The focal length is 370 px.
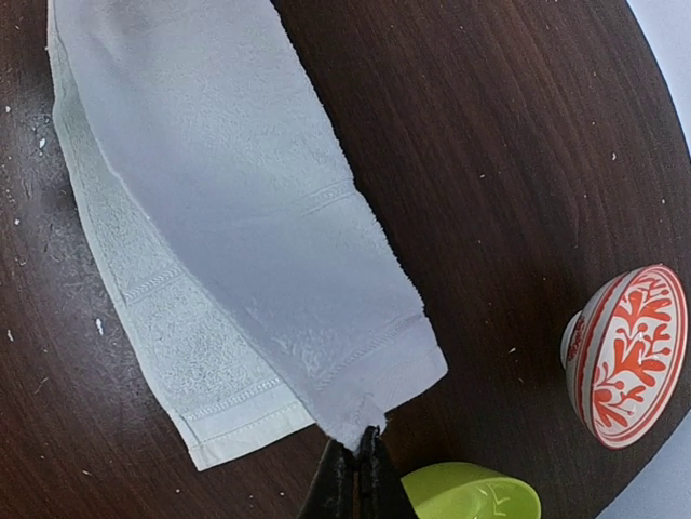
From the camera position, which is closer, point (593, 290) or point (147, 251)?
point (147, 251)

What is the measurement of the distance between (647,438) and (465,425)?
25.4 centimetres

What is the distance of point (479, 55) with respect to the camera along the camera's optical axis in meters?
0.197

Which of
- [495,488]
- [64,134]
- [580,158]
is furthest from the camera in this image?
[580,158]

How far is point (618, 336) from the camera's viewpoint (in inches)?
8.27

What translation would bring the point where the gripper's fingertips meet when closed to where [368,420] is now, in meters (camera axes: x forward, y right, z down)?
(0.013, 0.004, -0.005)

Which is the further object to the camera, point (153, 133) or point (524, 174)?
point (524, 174)

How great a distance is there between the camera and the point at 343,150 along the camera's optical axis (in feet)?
0.588

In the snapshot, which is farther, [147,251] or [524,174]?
[524,174]

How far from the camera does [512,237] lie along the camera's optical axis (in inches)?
8.01

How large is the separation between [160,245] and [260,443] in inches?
4.46

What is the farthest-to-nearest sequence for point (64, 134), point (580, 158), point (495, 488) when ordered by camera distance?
point (580, 158) > point (495, 488) > point (64, 134)

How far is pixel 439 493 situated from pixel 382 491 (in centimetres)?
10.4

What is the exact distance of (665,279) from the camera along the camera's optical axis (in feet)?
0.563

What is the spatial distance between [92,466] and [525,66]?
36.9 centimetres

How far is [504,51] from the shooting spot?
20.2 centimetres

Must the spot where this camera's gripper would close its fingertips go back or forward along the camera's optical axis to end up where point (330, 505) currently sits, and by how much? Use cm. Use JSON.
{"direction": "back", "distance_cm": 3.1}

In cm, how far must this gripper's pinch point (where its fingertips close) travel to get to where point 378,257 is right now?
10.7

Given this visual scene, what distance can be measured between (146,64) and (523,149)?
0.224 meters

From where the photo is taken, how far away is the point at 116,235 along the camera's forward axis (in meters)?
0.154

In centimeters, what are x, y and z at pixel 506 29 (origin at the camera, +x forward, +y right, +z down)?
(20.3, 10.7, -15.6)

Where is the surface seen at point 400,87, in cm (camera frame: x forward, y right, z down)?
(18.6, 2.7, -9.3)

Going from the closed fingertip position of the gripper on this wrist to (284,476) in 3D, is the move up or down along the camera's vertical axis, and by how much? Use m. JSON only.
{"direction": "down", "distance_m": 0.066}

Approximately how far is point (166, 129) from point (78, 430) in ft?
0.562

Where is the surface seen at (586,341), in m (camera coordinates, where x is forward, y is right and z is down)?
(0.164, 0.126, 0.045)

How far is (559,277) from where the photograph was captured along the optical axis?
21.4cm

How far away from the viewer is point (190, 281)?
16.4 centimetres
